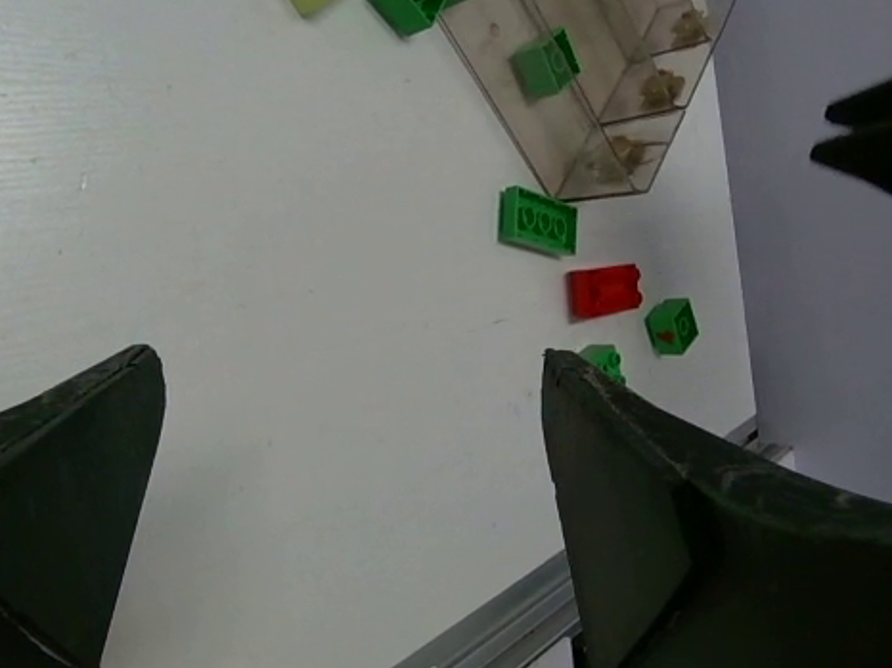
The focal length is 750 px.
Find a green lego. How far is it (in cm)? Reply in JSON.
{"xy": [540, 224], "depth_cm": 46.3}
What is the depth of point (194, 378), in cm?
31.5
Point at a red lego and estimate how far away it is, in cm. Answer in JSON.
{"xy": [602, 291], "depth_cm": 49.0}
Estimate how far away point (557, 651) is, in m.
0.466
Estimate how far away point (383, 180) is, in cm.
39.2
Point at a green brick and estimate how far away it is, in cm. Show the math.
Location: (669, 322)
Endpoints: (664, 301), (681, 355)
Size in the image = sqrt((681 - 664)**2 + (355 - 301)**2) = 57 px
True size ~ 4.2 cm
Distance from the camera = focal length * true size / size in the image = 750 * 4.2 / 57 = 55.3 cm
